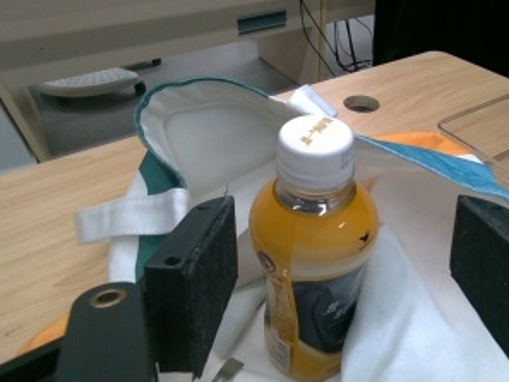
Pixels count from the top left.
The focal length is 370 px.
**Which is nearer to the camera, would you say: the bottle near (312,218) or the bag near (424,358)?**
the bottle

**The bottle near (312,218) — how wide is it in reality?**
2.1 in

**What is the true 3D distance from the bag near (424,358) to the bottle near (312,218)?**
4.7 in

